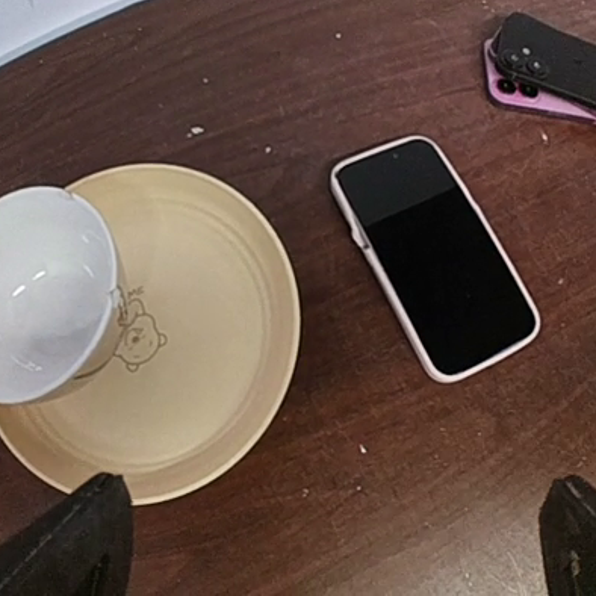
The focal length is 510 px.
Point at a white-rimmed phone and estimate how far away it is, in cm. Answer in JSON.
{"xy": [459, 297], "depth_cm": 28.7}
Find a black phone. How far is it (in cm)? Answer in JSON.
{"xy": [539, 55], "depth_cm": 35.3}
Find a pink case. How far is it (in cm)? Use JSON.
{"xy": [549, 105], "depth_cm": 35.0}
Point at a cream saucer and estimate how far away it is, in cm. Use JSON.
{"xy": [192, 384], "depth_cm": 27.1}
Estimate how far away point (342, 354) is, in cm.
28.4
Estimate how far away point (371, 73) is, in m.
0.37
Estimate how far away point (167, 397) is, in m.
0.27
